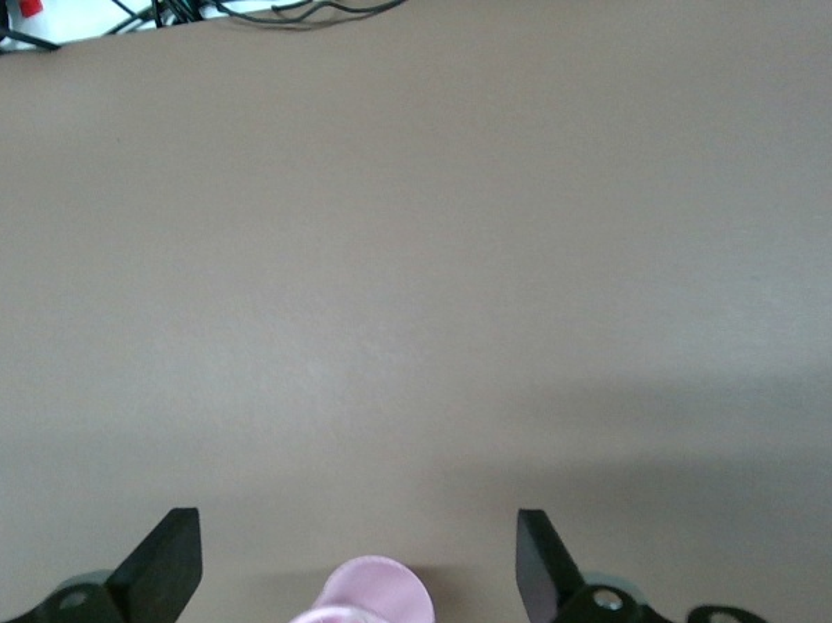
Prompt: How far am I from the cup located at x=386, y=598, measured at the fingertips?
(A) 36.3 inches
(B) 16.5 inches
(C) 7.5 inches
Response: (C) 7.5 inches

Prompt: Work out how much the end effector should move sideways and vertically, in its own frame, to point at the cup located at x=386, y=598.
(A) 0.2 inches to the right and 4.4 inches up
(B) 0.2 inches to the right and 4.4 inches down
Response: (B) 0.2 inches to the right and 4.4 inches down

